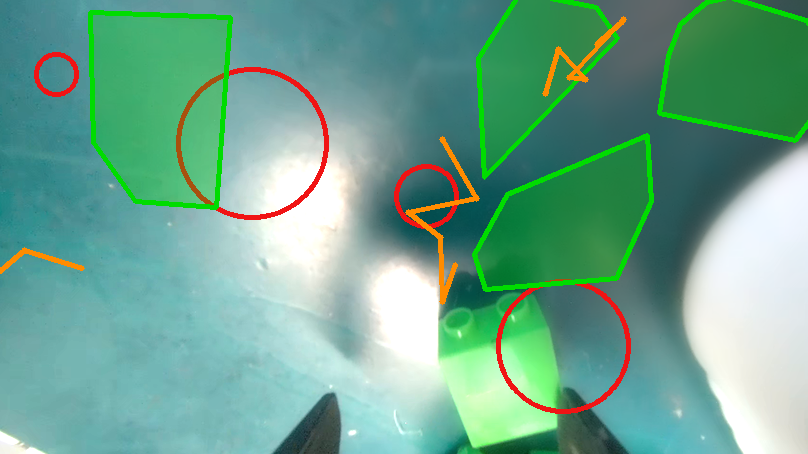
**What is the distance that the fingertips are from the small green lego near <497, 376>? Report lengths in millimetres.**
18 millimetres

